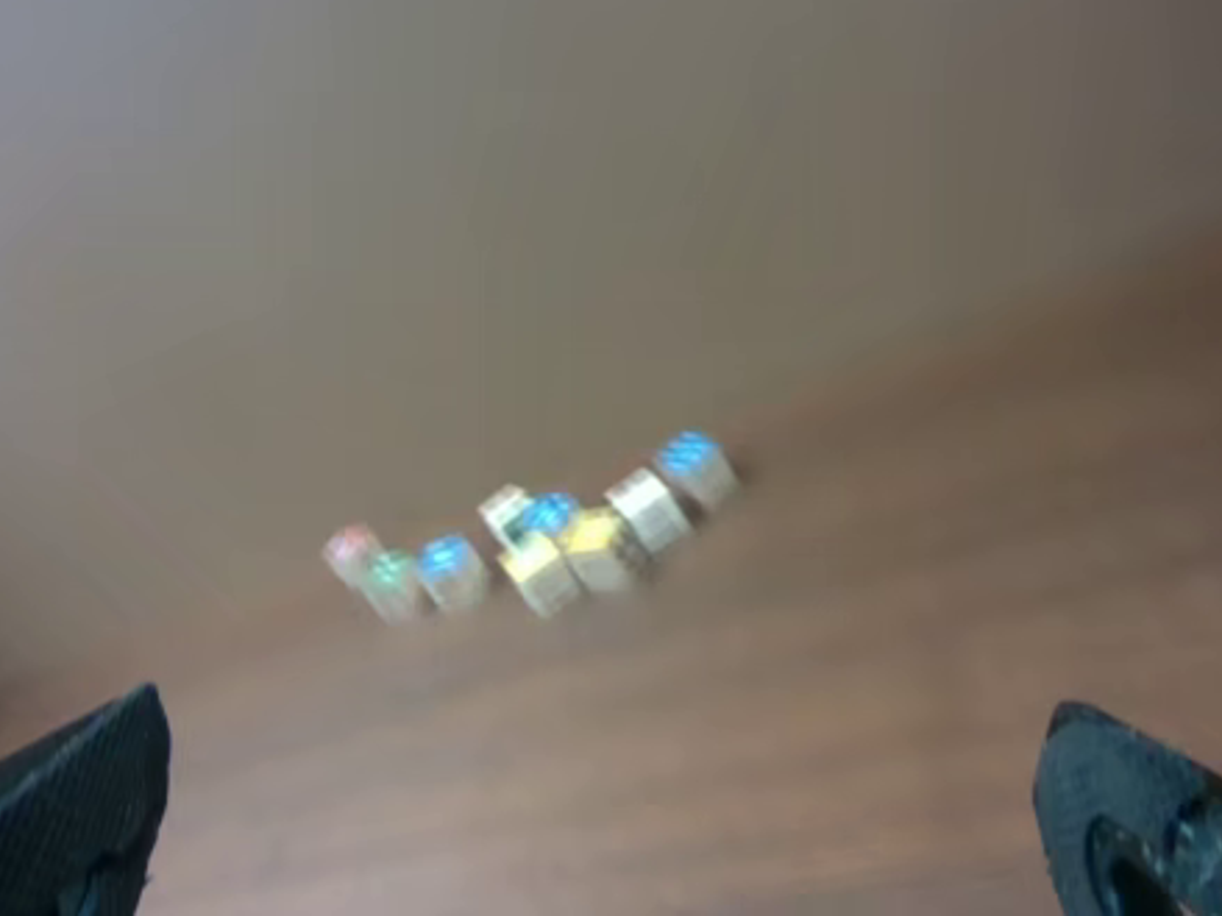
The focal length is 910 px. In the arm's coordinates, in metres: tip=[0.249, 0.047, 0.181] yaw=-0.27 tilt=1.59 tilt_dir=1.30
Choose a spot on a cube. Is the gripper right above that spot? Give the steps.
Cube: at (535, 566)
Going straight down, the gripper lands: below the image
Gap right in the image ≈ -0.140 m
Gap up in the image ≈ 0.369 m
Image right, in the arm's axes = (cos(yaw), sin(yaw)) = (cos(-0.27), sin(-0.27)) = (0.964, -0.267)
Image up, in the arm's axes = (-sin(yaw), cos(yaw)) = (0.267, 0.964)
Move = gap right × image right + gap up × image up = -0.140 × (0.964, -0.267) + 0.369 × (0.267, 0.964) = (-0.036, 0.393) m
Goal = tip + move = (0.249, 0.047) + (-0.036, 0.393) = (0.213, 0.440) m
Distance to move = √((-0.036)² + 0.393²) = 0.395 m
Lined up (within 0.02 m)? 0.395 ≥ 0.02, so no
